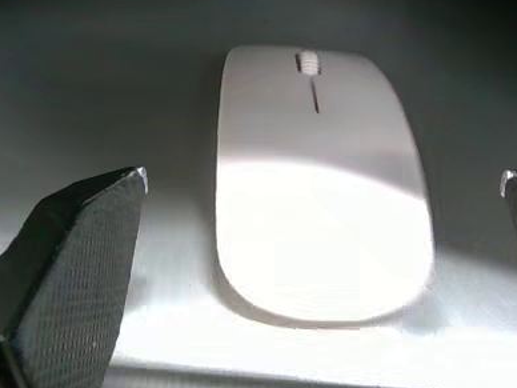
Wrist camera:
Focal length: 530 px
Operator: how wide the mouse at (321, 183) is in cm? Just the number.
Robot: 5.5
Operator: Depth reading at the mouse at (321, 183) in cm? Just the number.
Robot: 13.5
